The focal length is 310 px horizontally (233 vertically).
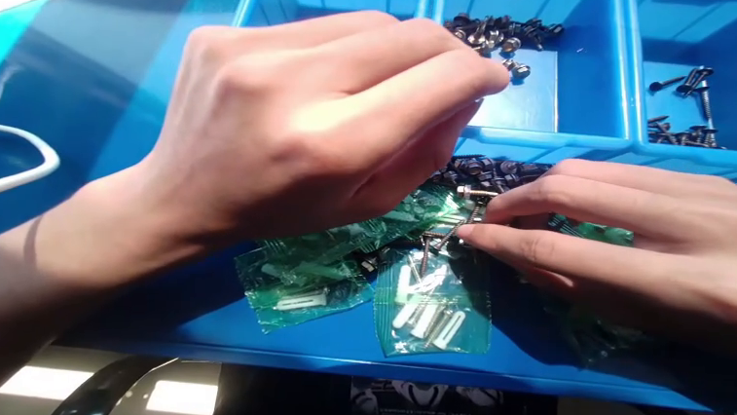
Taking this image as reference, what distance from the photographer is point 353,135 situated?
6.5 cm

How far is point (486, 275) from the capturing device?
6.64 inches

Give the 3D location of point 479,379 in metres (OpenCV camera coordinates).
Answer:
(0.057, 0.115, 0.163)

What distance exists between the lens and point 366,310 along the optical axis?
16.7 centimetres

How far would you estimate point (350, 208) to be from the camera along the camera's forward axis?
108 millimetres

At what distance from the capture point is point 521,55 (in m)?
0.19

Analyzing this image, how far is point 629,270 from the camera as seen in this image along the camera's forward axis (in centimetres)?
9.1

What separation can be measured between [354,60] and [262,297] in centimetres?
15.3

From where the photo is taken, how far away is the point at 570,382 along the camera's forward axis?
161 millimetres

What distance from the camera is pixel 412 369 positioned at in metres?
0.16

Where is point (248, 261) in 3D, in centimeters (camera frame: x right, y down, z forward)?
(-6.1, 3.6, 16.4)

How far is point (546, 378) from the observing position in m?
0.16

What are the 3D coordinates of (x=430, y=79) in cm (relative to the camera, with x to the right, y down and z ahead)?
(1.5, -4.0, 7.0)
